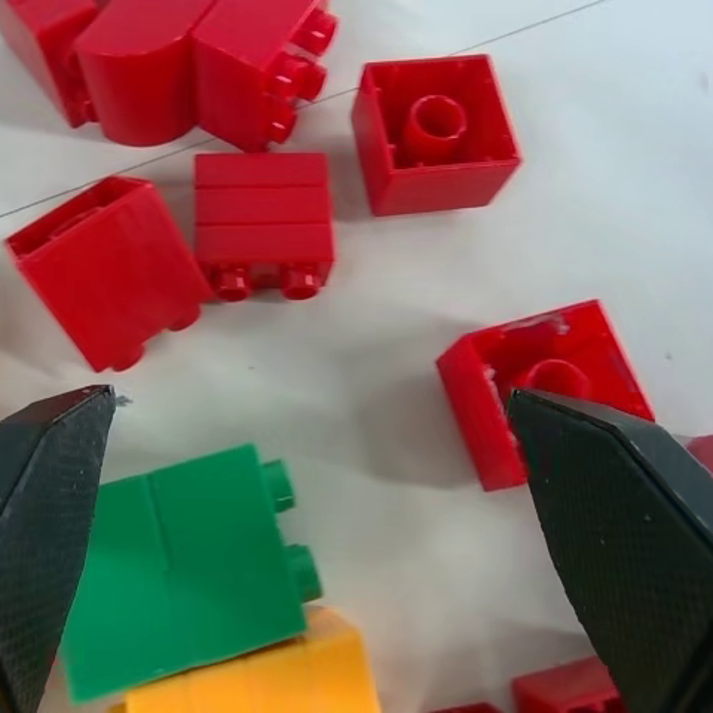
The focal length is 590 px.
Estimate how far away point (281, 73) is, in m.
0.135
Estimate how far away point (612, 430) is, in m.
0.075
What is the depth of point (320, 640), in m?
0.100
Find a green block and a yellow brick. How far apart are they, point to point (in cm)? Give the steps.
Green block: pixel (189, 572), depth ≈ 10.3 cm
Yellow brick: pixel (253, 687), depth ≈ 9.8 cm
Offset in the image plane ≈ 2.1 cm
Depth offset = 10.3 - 9.8 = 0.5 cm
Total distance = sqrt(offset in the image plane^2 + depth offset^2) = sqrt(2.1^2 + 0.5^2) = 2.2 cm
